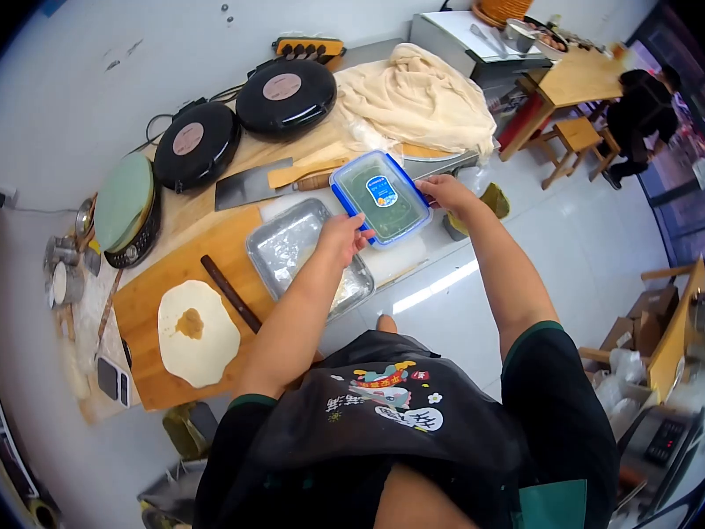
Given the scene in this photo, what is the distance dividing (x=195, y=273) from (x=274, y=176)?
1.022ft

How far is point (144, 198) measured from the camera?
0.551 m

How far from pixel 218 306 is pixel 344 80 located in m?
0.754

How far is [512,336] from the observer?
0.315 m

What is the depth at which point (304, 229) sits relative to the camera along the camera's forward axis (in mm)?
562

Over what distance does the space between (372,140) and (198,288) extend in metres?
0.577

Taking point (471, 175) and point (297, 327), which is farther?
point (471, 175)

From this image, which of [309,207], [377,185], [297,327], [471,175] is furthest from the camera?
[471,175]

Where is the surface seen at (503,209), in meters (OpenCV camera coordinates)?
(0.742, -0.280, 1.168)

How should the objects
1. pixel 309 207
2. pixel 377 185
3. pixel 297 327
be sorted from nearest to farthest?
pixel 297 327 < pixel 377 185 < pixel 309 207

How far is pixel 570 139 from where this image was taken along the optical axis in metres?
1.016

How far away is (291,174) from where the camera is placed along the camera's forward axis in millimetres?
624

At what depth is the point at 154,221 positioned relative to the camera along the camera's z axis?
591mm

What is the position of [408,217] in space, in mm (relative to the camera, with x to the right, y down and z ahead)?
(123, -105, 585)

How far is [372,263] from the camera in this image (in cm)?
55.6

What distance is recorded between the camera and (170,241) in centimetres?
61.7

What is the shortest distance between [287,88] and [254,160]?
21.3 cm

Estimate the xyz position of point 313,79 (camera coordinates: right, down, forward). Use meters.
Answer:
(-0.102, -0.483, 0.580)

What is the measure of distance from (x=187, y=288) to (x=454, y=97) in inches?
36.40

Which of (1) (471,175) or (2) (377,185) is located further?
(1) (471,175)

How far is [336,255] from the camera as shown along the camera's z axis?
0.428 m

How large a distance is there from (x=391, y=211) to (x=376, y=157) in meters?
0.129
